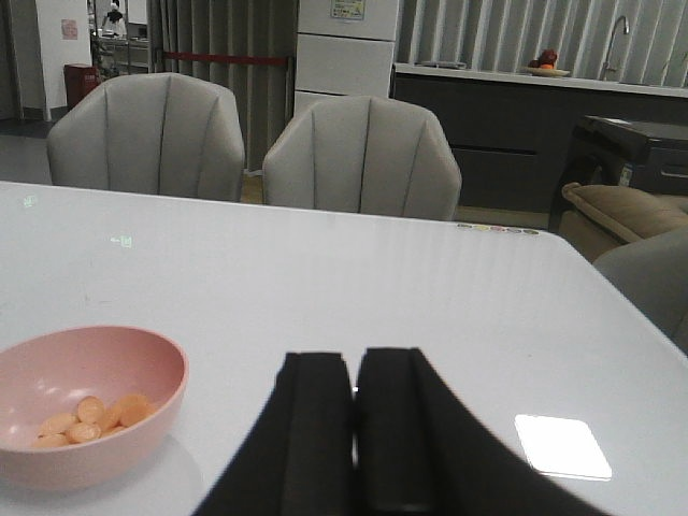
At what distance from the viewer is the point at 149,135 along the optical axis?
131.7 cm

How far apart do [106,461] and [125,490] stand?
4.9 centimetres

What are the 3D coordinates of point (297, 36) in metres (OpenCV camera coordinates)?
(-0.223, -1.066, 2.709)

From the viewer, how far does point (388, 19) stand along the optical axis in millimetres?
2606

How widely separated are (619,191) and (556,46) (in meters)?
1.891

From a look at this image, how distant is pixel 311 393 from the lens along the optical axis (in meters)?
0.094

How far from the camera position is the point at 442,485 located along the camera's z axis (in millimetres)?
73

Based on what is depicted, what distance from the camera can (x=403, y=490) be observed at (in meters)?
0.072

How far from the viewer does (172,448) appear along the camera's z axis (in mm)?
366

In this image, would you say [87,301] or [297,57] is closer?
[87,301]

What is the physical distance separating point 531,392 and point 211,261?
15.84 inches

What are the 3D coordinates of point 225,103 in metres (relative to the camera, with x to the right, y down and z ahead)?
(-0.281, -0.344, 1.289)

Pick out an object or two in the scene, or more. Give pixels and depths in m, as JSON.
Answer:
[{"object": "bowl", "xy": [80, 404], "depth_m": 0.372}]

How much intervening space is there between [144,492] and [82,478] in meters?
0.052

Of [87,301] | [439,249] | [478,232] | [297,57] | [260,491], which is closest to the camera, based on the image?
[260,491]

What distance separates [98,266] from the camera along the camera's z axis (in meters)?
0.630

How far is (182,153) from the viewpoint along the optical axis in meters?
1.306

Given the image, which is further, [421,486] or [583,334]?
[583,334]
